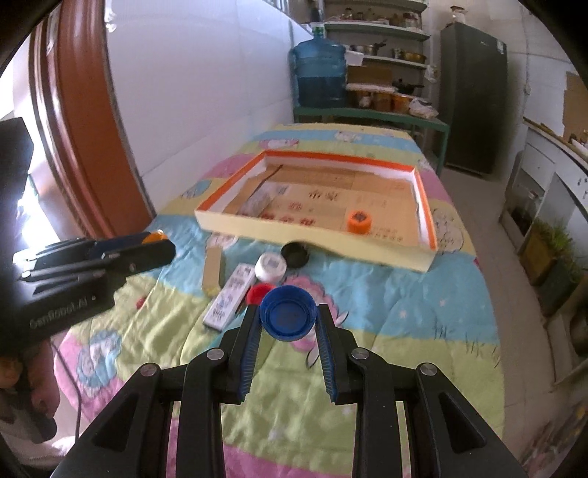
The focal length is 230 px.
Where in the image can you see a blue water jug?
(319, 72)

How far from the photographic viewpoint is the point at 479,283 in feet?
0.64

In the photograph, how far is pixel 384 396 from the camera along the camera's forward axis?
0.05m

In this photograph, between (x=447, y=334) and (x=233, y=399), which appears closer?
(x=233, y=399)

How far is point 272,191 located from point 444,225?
259 millimetres

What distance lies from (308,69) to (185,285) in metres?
1.15

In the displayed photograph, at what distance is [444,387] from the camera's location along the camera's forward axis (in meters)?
0.05

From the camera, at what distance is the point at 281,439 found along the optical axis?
12.1 centimetres

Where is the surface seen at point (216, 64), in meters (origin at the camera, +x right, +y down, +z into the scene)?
(-0.177, -0.451, 0.387)

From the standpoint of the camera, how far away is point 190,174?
41.8 cm

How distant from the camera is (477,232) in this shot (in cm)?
101.0

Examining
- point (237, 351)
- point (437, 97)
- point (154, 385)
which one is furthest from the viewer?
point (437, 97)

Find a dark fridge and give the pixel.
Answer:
(474, 99)

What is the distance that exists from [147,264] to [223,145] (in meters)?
0.48

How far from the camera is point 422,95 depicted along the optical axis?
1490 mm

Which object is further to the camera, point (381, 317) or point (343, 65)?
point (343, 65)

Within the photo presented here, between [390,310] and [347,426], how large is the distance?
11.1 centimetres

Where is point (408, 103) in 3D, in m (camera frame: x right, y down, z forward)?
(0.603, -0.752, 0.855)

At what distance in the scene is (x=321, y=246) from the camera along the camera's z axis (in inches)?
9.69
